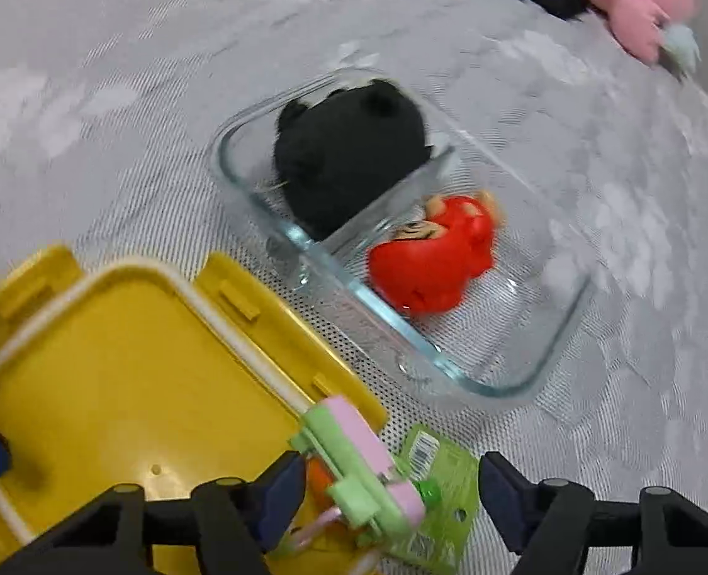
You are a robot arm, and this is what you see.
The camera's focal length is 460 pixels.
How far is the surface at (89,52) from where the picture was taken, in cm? I'd say 28.1 centimeters.
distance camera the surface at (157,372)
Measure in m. Depth: 0.195 meters.
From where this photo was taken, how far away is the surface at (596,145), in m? The surface at (596,145) sits about 0.417 meters away.
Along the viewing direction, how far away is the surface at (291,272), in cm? That's 23.2 centimeters.
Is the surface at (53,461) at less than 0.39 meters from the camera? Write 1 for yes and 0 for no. 1
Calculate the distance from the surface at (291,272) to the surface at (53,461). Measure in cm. Roughly 14.4 centimeters in a straight line.
